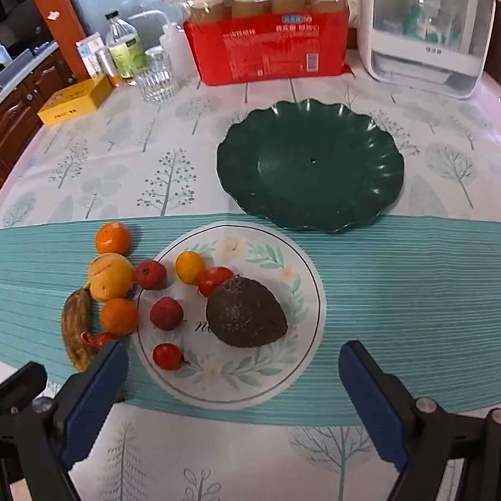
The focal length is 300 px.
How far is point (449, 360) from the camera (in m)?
0.225
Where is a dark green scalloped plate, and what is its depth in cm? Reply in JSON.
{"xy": [305, 165], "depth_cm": 35.5}
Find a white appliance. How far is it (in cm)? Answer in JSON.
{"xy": [407, 41], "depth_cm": 33.0}
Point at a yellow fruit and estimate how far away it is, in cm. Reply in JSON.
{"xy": [110, 274], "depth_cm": 28.0}
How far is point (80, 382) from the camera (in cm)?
8.5
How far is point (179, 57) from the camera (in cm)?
50.4
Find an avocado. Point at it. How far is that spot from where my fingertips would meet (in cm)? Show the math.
Where the fingertips would meet: at (235, 343), depth ≈ 12.9 cm
Avocado: at (244, 314), depth ≈ 24.1 cm
Ahead = object depth - fingertip depth = 24.1 - 12.9 = 11.2 cm
Right of the fingertips ≈ 0.8 cm
Down from the fingertips ≈ 0.7 cm
Distance = sqrt(ahead^2 + right^2 + down^2) = sqrt(11.2^2 + 0.8^2 + 0.7^2) = 11.3 cm
